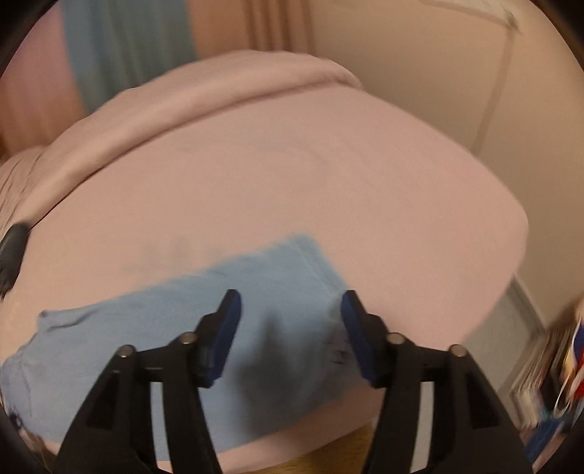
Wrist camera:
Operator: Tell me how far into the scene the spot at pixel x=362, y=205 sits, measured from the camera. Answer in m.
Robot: Around 0.259m
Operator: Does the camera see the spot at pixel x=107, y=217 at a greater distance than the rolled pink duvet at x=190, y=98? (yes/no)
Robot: No
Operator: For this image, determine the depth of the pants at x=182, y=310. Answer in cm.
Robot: Around 19.4cm
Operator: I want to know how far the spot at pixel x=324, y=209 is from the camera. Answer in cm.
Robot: Around 25.8cm
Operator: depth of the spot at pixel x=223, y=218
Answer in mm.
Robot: Around 264mm
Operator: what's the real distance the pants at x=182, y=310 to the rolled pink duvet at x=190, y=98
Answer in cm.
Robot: Around 53.6cm
